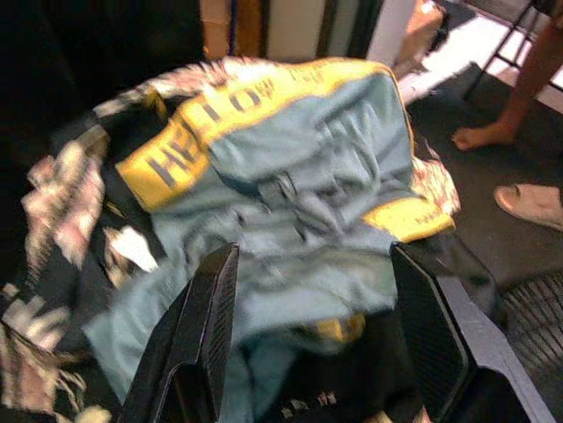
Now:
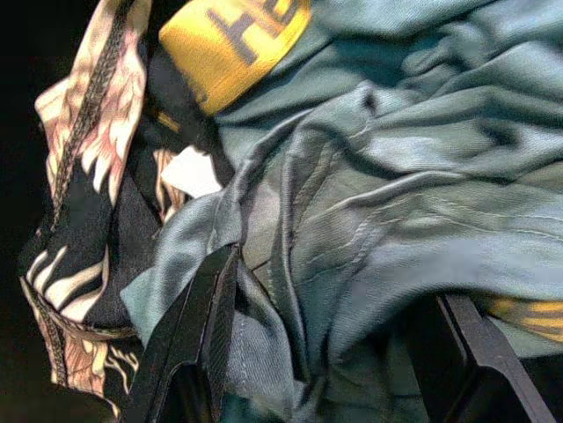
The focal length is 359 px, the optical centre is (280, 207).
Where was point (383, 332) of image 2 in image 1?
[241, 345]
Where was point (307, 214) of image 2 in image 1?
hidden
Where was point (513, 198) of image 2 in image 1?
[303, 276]
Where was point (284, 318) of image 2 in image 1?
hidden
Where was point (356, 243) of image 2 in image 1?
hidden
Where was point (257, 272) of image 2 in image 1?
hidden
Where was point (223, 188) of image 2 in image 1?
[156, 266]
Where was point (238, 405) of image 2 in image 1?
hidden
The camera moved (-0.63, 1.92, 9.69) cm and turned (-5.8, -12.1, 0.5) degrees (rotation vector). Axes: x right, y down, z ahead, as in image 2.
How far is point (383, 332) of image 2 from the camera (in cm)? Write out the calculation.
Same point in image 1: (241, 345)
Lens distortion: small
With the camera's turn undone = (241, 345) rotated by (5.8, 12.1, -0.5) degrees = (318, 305)
Shift in x = 318 − 383 = -65 px
Pixels from centre = 318 − 280 = 38 px
Depth = (focal length × move right − pixels from centre × move ahead) ÷ shift = (359 × (-0.63) − 38 × 9.69) ÷ (-65) = (-226.17 − 368.22) ÷ (-65) = -594.39 ÷ (-65) = 9.1 cm
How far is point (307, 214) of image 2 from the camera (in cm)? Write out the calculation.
Same point in image 1: hidden, so can't triangulate
Depth by eye ≈ 10.3 cm
